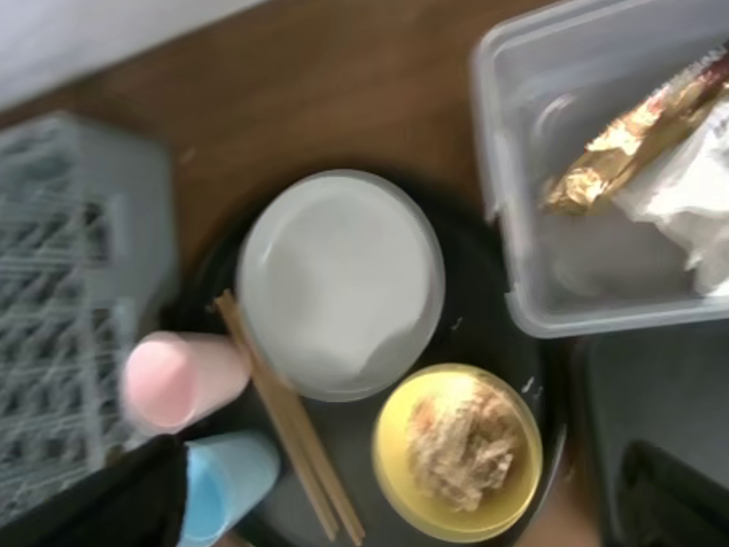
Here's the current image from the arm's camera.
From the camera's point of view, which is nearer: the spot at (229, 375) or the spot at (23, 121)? spot at (229, 375)
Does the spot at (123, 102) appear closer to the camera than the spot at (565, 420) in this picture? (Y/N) N
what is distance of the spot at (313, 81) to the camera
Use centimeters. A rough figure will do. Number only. 48
